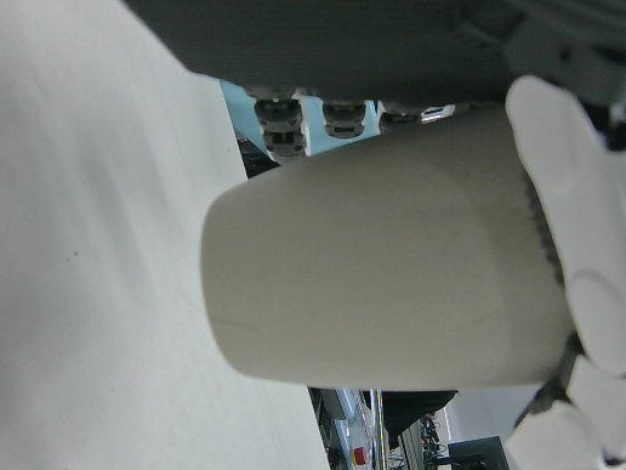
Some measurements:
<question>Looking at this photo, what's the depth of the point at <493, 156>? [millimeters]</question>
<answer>It's roughly 104 millimeters from the lens.</answer>
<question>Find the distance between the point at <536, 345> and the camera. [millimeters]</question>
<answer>Depth: 100 millimeters.</answer>
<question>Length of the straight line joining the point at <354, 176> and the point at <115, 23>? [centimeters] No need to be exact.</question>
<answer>About 24 centimeters apart.</answer>
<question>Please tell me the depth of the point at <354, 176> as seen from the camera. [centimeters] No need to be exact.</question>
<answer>Approximately 12 centimeters.</answer>
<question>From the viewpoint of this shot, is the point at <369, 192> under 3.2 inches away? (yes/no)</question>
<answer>no</answer>
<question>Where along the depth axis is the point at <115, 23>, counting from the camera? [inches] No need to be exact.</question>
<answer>12 inches, roughly.</answer>
